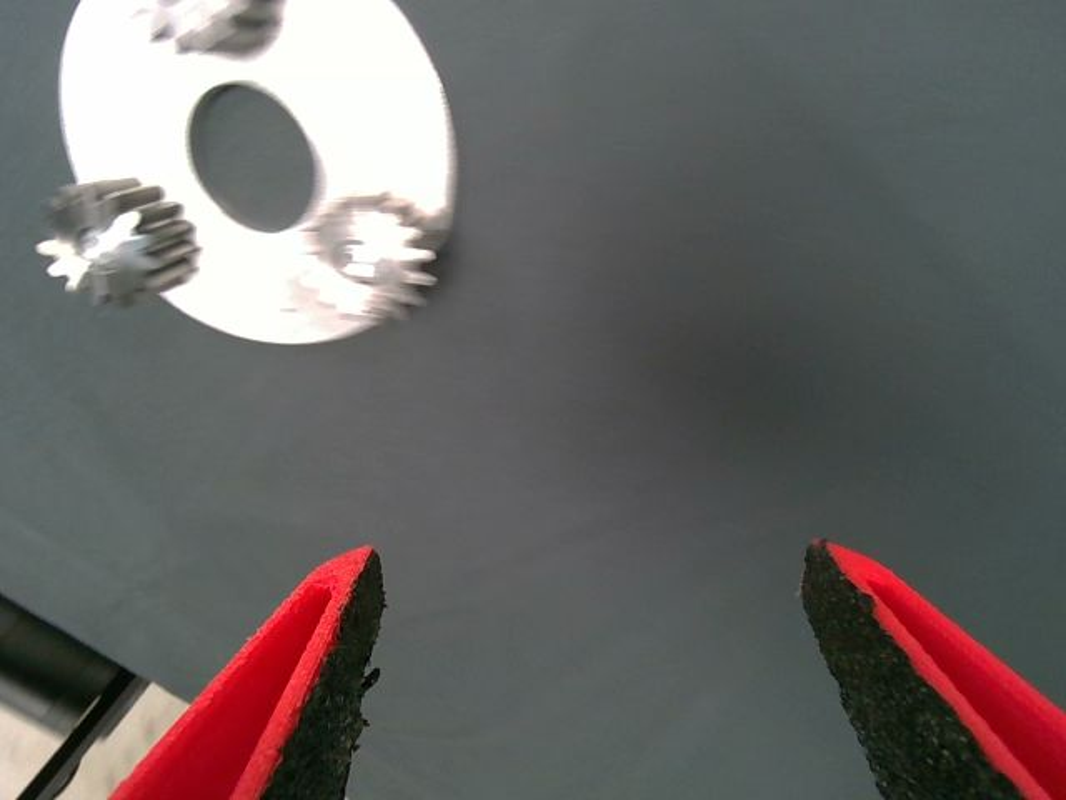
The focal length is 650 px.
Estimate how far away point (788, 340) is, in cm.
22.3
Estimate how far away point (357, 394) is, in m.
0.250
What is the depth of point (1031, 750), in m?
0.063
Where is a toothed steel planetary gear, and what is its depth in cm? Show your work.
Location: (120, 245)
Endpoints: (39, 251), (194, 234)
Size in the image = sqrt((194 - 39)**2 + (251 - 234)**2) = 156 px
Actual size ~ 5.4 cm
Distance from the camera = focal length * actual size / size in the image = 650 * 5.4 / 156 = 22.5 cm
